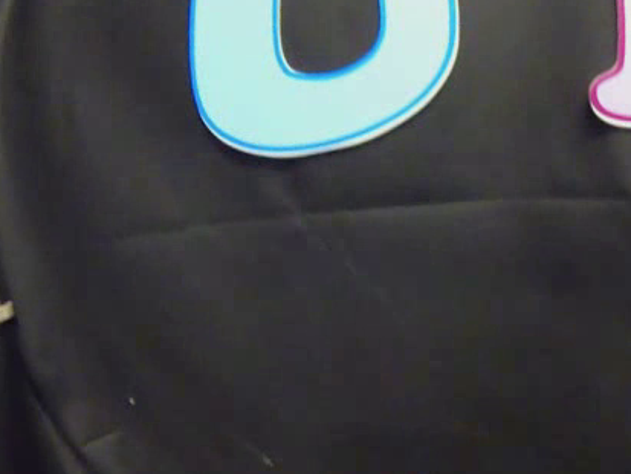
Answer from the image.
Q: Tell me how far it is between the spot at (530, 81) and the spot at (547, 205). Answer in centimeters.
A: 12.8 cm.
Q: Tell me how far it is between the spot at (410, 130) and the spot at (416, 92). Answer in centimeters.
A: 4.0 cm.
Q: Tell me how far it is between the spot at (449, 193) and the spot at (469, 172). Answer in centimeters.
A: 2.8 cm.
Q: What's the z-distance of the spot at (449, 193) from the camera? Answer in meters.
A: 0.433 m.
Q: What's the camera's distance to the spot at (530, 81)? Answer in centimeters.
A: 38.3 cm.
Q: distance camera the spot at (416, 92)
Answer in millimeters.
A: 425 mm.
